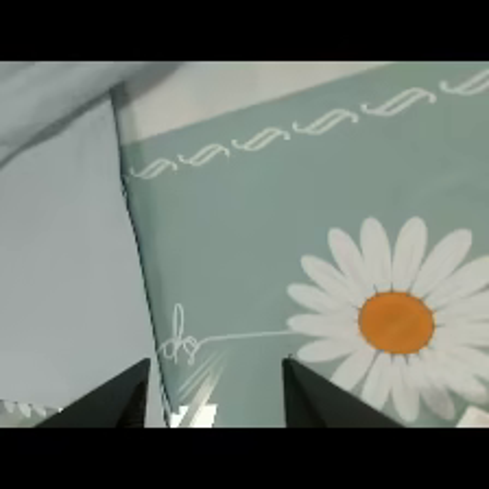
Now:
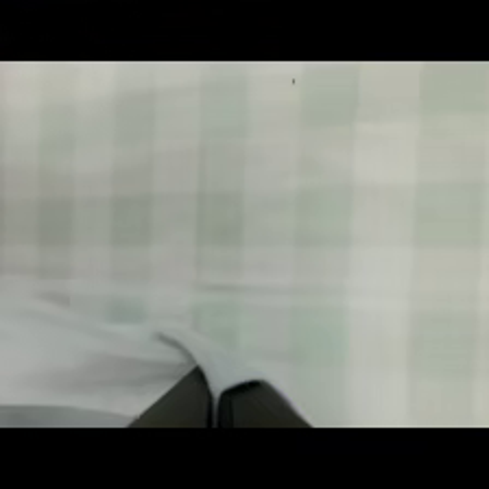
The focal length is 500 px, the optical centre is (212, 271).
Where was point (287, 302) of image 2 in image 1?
out of view
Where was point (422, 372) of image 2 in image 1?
out of view
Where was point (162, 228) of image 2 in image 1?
out of view
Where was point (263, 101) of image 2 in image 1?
out of view
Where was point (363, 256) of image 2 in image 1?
out of view
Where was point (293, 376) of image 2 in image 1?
out of view
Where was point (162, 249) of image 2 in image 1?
out of view
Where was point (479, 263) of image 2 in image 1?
out of view
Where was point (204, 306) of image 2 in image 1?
out of view
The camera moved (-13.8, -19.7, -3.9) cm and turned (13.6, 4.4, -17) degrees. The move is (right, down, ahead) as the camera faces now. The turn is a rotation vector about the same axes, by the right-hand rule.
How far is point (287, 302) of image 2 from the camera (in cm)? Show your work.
Same point in image 1: out of view, so can't triangulate
Depth by eye ≈ 35.3 cm
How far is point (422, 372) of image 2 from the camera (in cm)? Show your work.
Same point in image 1: out of view, so can't triangulate
Depth by eye ≈ 31.8 cm
